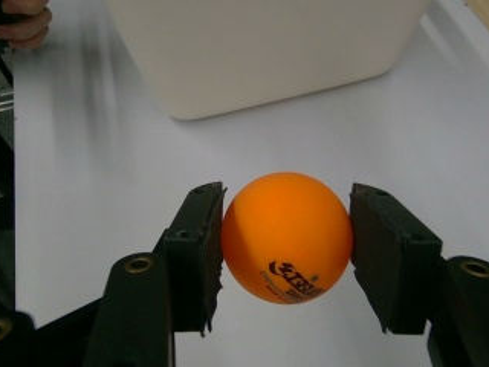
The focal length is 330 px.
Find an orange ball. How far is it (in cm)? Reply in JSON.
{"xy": [286, 237], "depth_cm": 8.2}
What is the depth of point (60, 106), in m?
0.33
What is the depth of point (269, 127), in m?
0.31
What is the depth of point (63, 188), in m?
0.29
